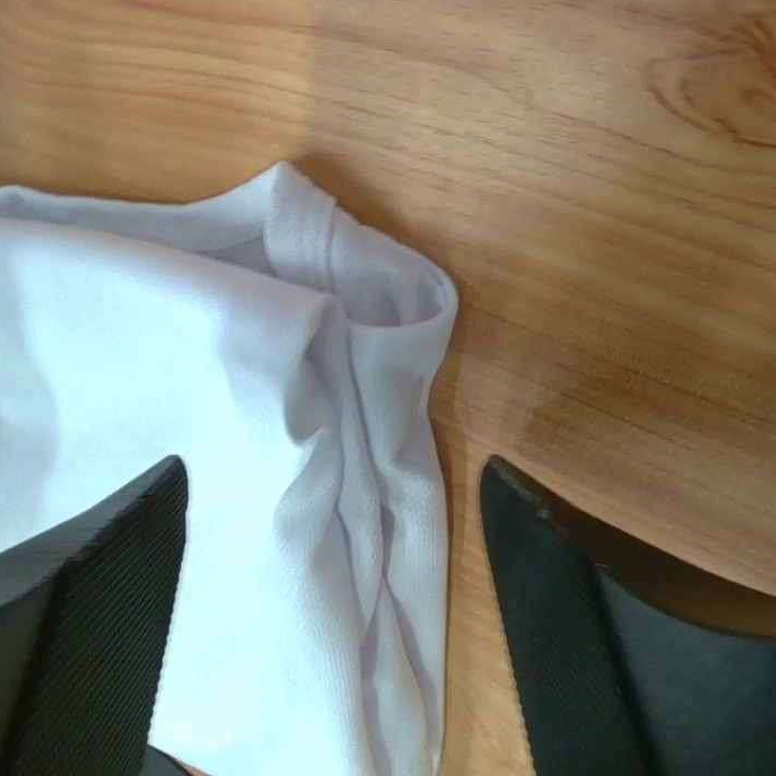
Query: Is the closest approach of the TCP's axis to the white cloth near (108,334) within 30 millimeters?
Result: No
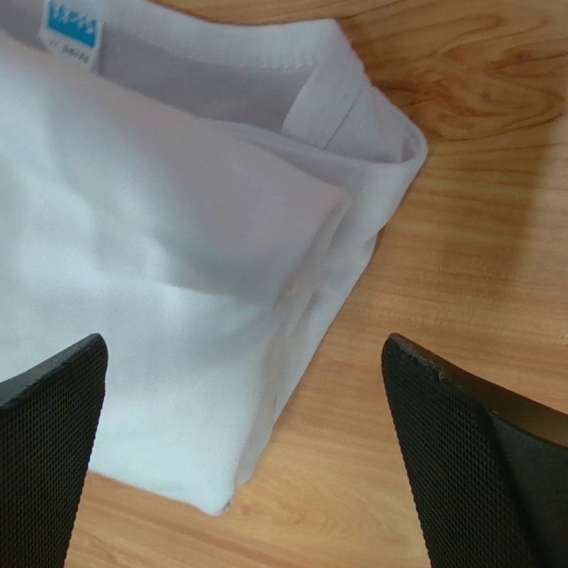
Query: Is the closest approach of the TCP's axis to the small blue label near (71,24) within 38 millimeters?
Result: No
